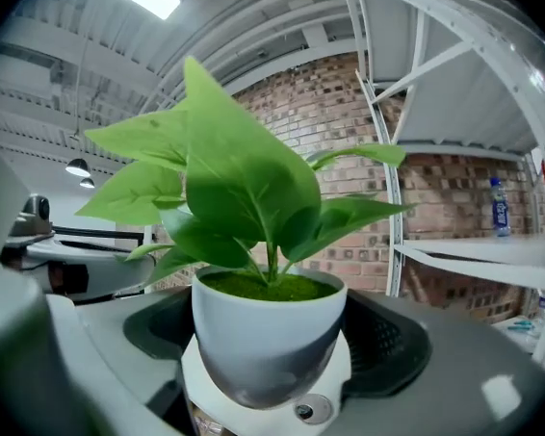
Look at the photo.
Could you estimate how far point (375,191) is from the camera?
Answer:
0.563 m
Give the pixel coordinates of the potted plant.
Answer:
(268,341)
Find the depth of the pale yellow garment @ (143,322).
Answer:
I can't see the pale yellow garment here.
